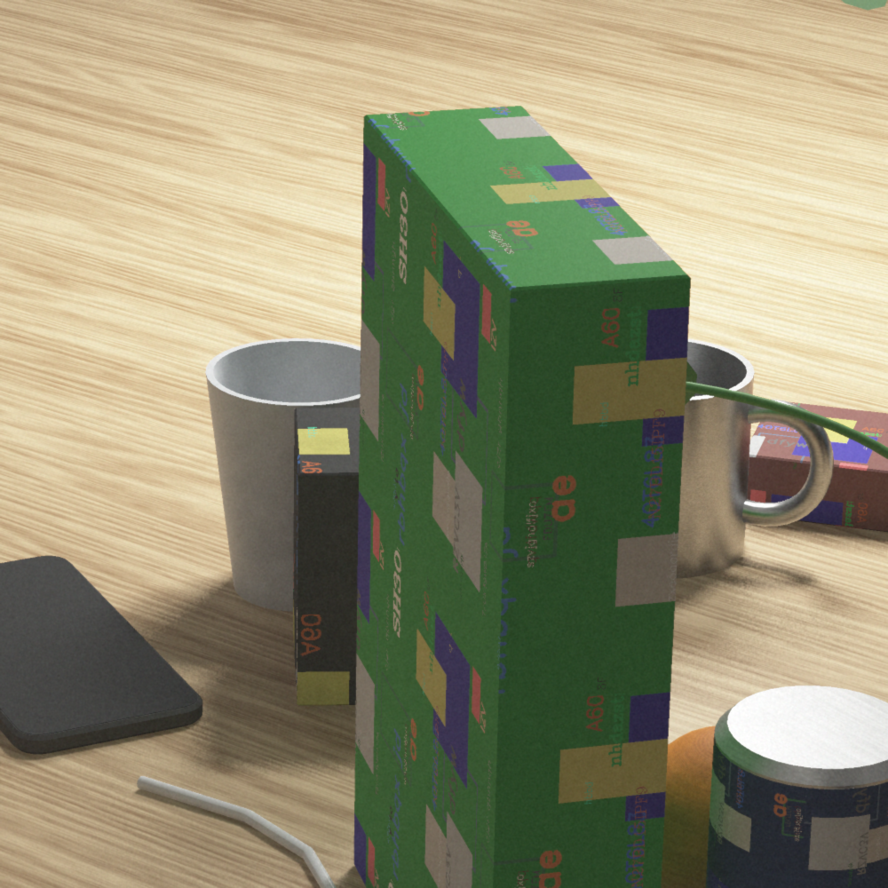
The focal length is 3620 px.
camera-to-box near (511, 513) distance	1067 mm
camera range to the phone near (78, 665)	1429 mm
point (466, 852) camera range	1141 mm
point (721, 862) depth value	1141 mm
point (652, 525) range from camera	1081 mm
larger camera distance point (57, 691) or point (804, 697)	point (57, 691)
